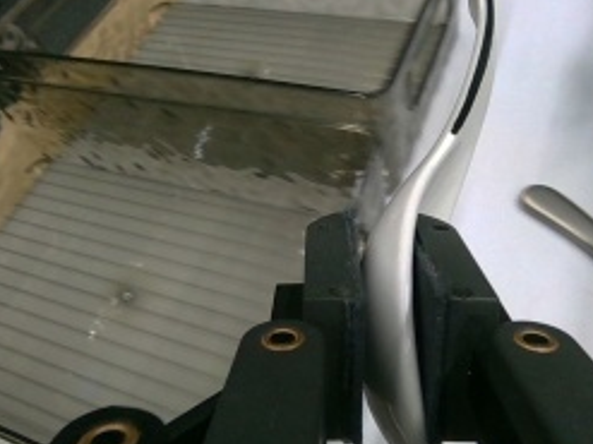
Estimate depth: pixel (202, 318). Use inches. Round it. 11 inches
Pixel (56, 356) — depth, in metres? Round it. 0.28 metres
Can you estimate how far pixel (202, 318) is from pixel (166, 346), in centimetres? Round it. 2 centimetres
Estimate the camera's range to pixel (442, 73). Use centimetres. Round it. 33 centimetres
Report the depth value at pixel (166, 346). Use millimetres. 267 millimetres
